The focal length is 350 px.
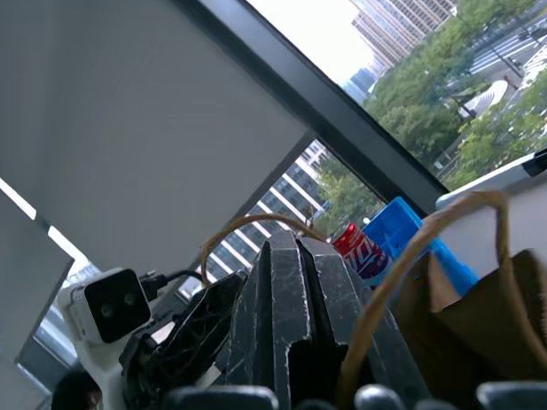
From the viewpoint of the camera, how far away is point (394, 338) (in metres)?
0.061

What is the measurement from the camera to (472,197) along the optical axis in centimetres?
8.3

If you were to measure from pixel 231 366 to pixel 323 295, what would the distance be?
2.1 centimetres

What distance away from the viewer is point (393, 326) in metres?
0.062

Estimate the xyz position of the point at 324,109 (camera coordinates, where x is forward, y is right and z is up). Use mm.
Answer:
(966, 139, 264)

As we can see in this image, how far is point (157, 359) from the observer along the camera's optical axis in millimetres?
183

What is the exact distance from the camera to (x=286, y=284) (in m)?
0.069

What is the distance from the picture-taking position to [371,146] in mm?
967

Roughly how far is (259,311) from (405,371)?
0.026 m

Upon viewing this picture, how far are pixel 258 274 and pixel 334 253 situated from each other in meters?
0.018

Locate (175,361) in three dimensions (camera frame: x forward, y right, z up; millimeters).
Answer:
(183, -52, -83)

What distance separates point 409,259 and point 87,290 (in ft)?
0.661

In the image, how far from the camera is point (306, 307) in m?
0.064

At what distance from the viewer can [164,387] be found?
0.591 feet

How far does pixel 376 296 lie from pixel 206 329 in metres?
0.146

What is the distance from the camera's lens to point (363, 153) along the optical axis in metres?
0.974

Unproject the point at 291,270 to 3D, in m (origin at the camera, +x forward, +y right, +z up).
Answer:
(0.072, 0.004, -0.014)
